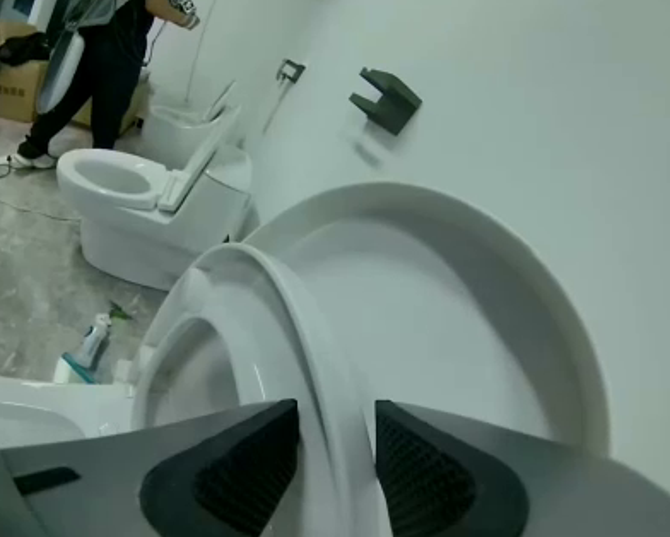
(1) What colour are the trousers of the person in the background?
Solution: The trousers are black.
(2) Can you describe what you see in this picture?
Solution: My gripper is reaching toward a white toilet seat and lid beside a white wall, with more toilets and a person in dark trousers in the background.
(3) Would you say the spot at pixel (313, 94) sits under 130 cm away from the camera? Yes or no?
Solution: yes
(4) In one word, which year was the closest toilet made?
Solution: Unknown
